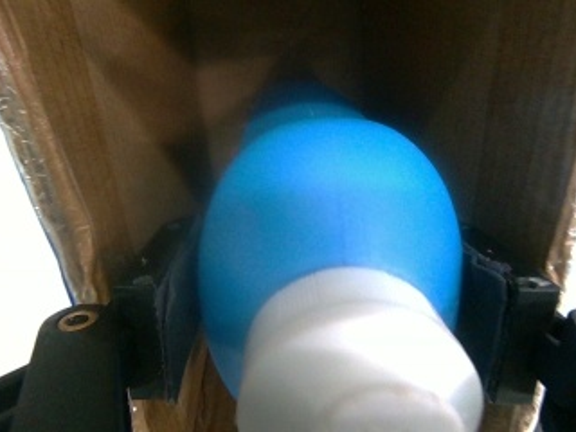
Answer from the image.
Where along the depth axis is pixel (69, 218), counting from the camera? 71 mm
Need to know if pixel (168, 72) is further from the camera than pixel (528, 24). Yes
Camera-to-pixel (557, 72) range? 74 mm
How far would I have to move to get from pixel (63, 341) to pixel (168, 72) in a straight line? 121 mm
What's the straight distance from pixel (557, 72) over to pixel (405, 236)? 41 mm
Could you estimate how far pixel (38, 200) is from the camera? 67 mm
